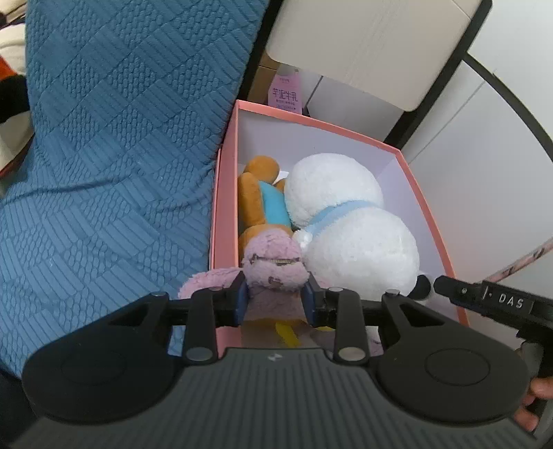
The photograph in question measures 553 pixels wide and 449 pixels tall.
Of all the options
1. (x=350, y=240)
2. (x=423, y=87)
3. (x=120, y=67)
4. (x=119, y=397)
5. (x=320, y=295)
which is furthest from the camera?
(x=423, y=87)

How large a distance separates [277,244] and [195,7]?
1.016ft

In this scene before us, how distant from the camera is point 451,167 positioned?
39.8cm

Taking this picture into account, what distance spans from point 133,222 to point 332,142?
0.330m

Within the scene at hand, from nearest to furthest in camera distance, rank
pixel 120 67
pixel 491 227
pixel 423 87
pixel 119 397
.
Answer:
1. pixel 119 397
2. pixel 120 67
3. pixel 491 227
4. pixel 423 87

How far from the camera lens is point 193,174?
1.248 feet

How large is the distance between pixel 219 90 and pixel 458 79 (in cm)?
44.7

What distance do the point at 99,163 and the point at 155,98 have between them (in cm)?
13.6

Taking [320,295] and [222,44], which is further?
[222,44]

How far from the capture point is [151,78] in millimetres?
293

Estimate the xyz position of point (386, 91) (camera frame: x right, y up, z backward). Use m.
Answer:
(0.189, 0.229, -0.404)

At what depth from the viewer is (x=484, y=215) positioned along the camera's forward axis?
1.133 ft

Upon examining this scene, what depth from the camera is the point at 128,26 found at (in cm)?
22.0

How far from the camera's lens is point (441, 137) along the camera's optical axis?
41.6 cm

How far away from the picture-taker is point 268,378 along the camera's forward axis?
50 mm

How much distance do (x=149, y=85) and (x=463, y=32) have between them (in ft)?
1.824

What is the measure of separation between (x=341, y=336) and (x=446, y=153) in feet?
1.560

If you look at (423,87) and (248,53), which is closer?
(248,53)

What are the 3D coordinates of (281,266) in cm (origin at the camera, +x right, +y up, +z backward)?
(-0.2, -2.5, -12.4)

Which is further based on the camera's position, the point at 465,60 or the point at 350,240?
the point at 465,60

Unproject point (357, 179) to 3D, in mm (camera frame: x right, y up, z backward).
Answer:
(80, 40, -272)

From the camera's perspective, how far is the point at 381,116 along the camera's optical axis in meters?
0.588

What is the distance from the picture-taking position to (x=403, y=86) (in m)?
0.398
